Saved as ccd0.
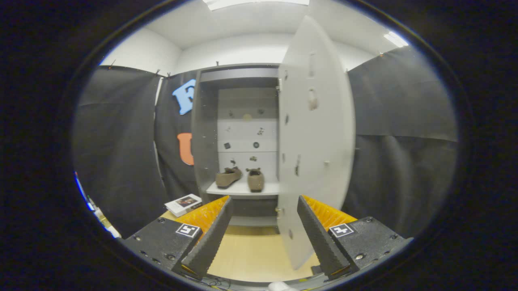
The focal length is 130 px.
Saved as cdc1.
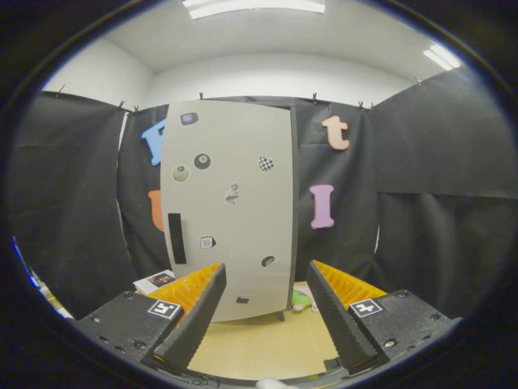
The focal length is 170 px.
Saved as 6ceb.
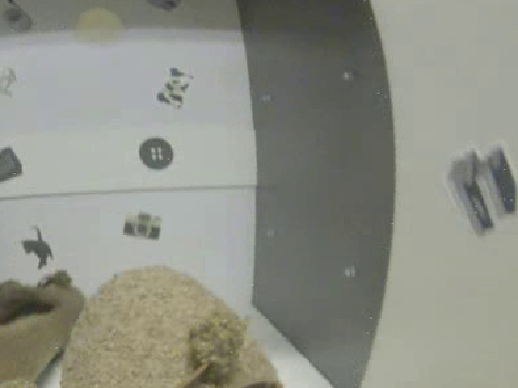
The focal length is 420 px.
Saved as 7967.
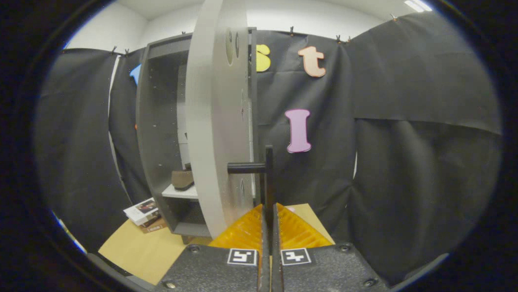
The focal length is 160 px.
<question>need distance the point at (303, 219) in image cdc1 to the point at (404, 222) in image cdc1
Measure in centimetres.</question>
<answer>68.3</answer>
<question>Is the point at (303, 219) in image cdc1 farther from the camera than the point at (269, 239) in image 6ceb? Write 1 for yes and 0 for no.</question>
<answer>1</answer>
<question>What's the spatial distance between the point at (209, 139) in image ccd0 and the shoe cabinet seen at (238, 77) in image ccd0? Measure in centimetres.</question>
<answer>38.1</answer>
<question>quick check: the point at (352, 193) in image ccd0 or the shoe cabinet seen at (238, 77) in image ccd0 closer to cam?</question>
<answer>shoe cabinet seen at (238, 77) in image ccd0</answer>
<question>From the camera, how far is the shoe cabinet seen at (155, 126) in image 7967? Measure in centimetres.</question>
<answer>50.8</answer>
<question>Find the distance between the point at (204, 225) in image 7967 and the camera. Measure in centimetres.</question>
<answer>60.6</answer>
